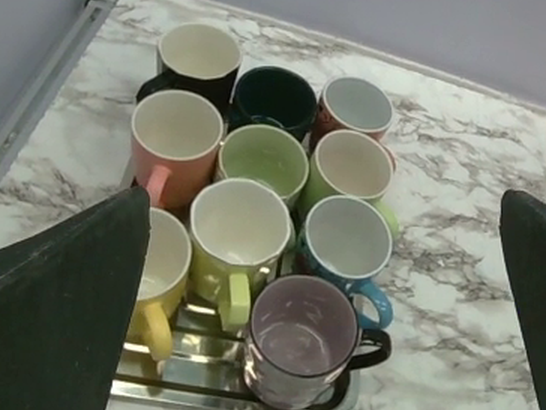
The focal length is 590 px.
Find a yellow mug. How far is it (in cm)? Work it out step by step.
Location: (161, 293)
Opposite edges: (149, 349), (174, 216)
Span in pixels = sqrt((174 - 149)**2 + (349 - 216)**2) = 135 px
True span ~ 10.2 cm
Depth = focal length * true span / span in pixels = 590 * 10.2 / 135 = 44.6 cm
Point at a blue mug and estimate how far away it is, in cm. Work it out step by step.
Location: (344, 245)
Opposite edges: (296, 262), (387, 262)
Span in pixels = 387 - 296 = 91 px
True span ~ 8.1 cm
Depth = focal length * true span / span in pixels = 590 * 8.1 / 91 = 52.5 cm
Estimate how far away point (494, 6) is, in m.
0.80
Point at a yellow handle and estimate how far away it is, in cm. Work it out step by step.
Location: (158, 335)
Opposite edges: (149, 304), (163, 359)
Span in pixels = sqrt((163 - 149)**2 + (359 - 304)**2) = 57 px
True span ~ 4.2 cm
Depth = focal length * true span / span in pixels = 590 * 4.2 / 57 = 43.5 cm
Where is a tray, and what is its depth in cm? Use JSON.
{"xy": [201, 380], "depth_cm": 50.4}
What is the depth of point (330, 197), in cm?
53.8
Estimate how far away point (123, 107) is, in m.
0.66
